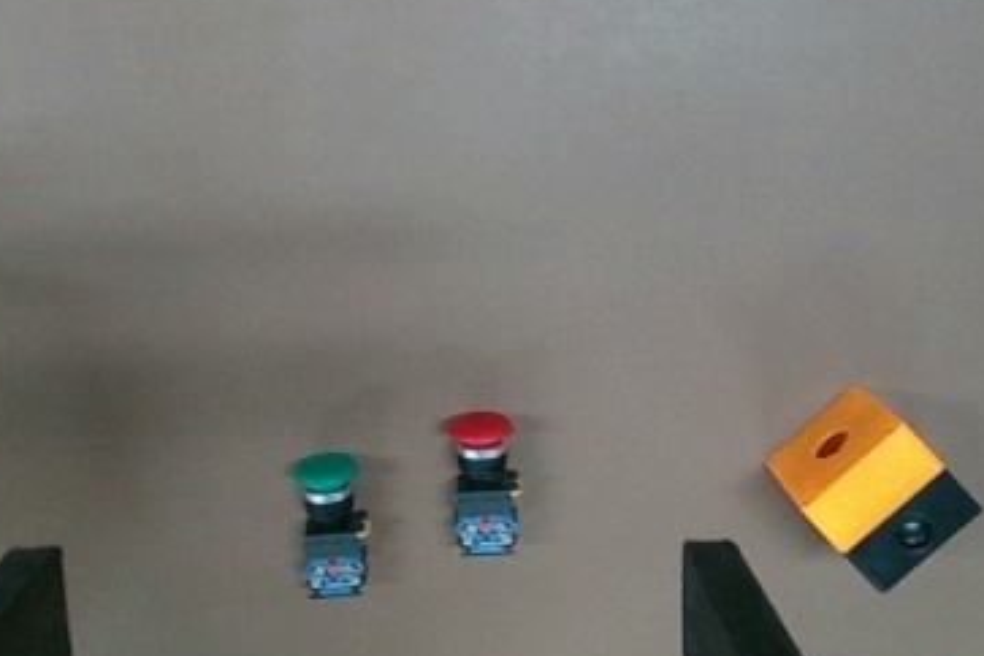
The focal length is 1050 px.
Would the orange block at (x=855, y=462) get closer to the centre if the camera's view shifted right?
yes

If you stood in front of the camera facing into its lens, which hand would be on the side of the orange block at (x=855, y=462): right or left?
left

